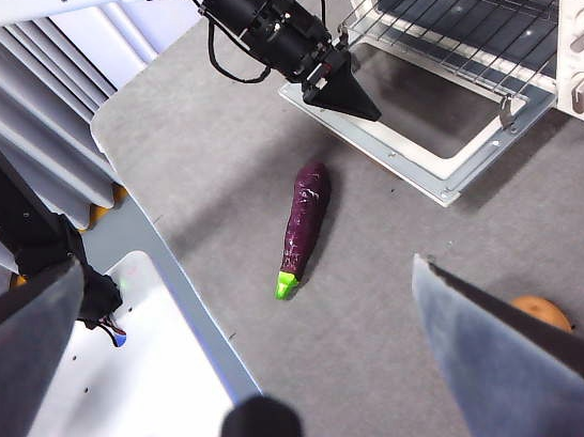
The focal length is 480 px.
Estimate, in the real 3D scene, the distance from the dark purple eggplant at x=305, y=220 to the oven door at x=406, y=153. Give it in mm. Roughly 134 millimetres
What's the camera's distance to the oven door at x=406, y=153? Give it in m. Roughly 0.523 metres
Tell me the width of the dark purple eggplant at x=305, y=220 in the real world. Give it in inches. Roughly 1.6 inches
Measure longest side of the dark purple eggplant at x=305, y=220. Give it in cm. Roughly 16.1 centimetres
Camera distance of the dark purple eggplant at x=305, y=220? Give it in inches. Roughly 21.6 inches
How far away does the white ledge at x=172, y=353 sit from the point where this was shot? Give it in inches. Roughly 22.2 inches
